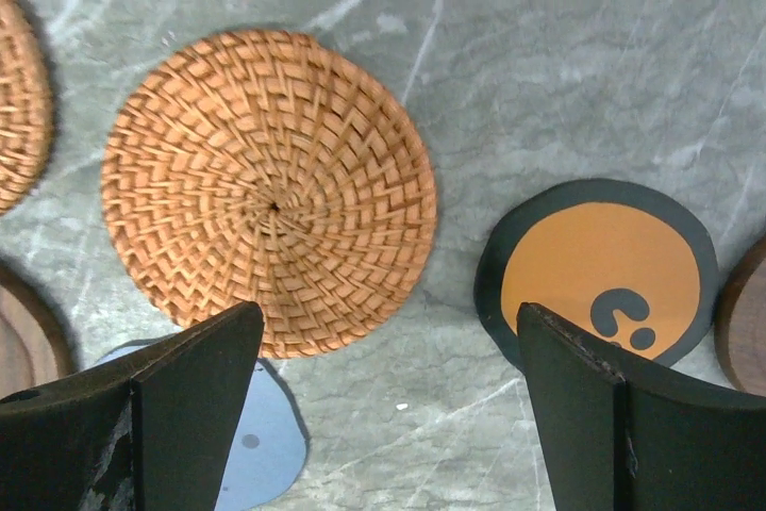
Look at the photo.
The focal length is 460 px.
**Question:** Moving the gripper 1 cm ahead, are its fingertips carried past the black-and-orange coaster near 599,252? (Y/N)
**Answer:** N.

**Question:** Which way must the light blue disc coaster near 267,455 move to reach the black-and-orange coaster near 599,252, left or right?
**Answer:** Right.

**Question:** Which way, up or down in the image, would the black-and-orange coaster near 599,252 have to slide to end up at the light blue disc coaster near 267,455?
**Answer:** Down.

